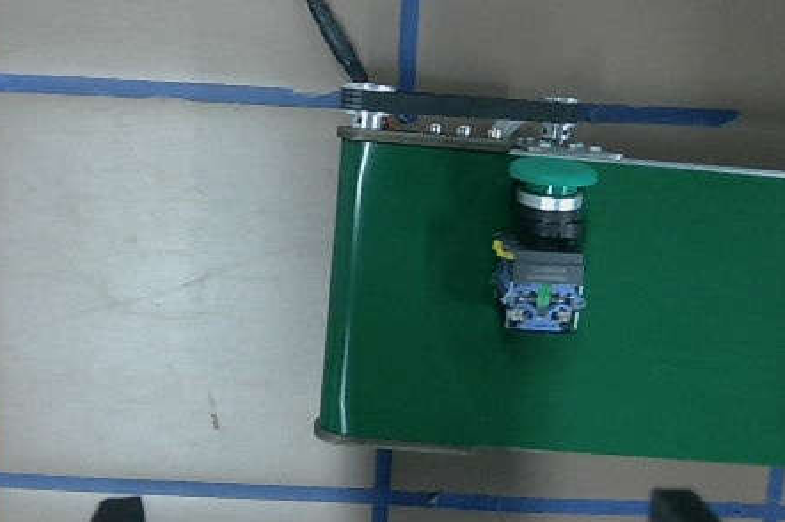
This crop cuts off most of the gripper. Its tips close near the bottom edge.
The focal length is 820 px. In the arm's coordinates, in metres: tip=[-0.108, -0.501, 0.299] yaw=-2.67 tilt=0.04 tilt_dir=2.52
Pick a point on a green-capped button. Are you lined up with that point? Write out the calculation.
Green-capped button: at (553, 176)
Where the gripper would land: (345, 258)
Gap right in the image: about 0.094 m
Gap up in the image: about 0.041 m
Image right, in the arm's axes = (cos(yaw), sin(yaw)) = (cos(-2.67), sin(-2.67)) = (-0.891, -0.454)
Image up, in the arm's axes = (-sin(yaw), cos(yaw)) = (0.454, -0.891)
Move = gap right * image right + gap up * image up = 0.094 * (-0.891, -0.454) + 0.041 * (0.454, -0.891) = (-0.065, -0.079) m
Target = tip + move = (-0.108, -0.501) + (-0.065, -0.079) = (-0.173, -0.580) m
Distance to move = sqrt((-0.065)^2 + (-0.079)^2) = 0.102 m
Lined up (within 0.02 m)? 0.102 >= 0.02, so no
